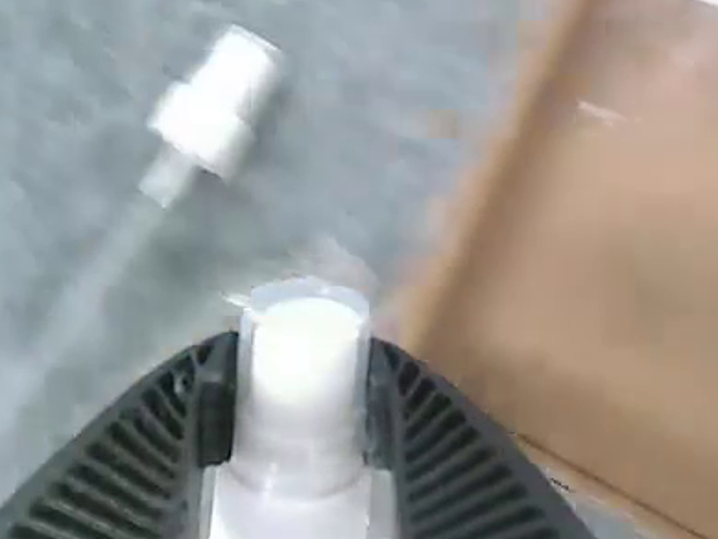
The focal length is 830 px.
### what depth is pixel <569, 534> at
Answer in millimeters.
about 93 millimeters

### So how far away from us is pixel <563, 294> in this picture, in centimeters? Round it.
about 27 centimeters

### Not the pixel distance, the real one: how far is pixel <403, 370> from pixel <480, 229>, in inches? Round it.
about 6 inches

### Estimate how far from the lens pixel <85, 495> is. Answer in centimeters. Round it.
about 10 centimeters

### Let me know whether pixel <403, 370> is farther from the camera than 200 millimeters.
no

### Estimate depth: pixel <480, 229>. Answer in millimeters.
about 273 millimeters

